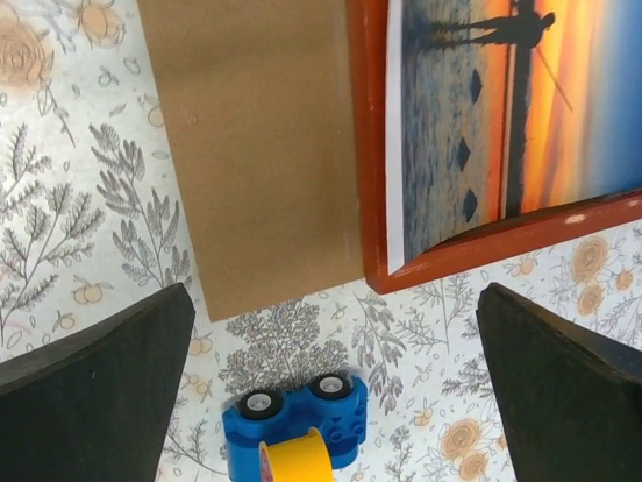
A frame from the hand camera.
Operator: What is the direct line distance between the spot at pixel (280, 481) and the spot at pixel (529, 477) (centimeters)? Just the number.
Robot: 18.5
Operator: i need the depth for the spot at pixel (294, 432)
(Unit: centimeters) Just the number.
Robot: 30.5
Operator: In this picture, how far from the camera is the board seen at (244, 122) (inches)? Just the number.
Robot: 10.3
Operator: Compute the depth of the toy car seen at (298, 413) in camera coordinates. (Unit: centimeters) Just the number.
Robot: 31.9
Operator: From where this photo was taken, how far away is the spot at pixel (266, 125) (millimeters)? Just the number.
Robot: 265
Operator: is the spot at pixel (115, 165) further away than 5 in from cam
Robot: yes
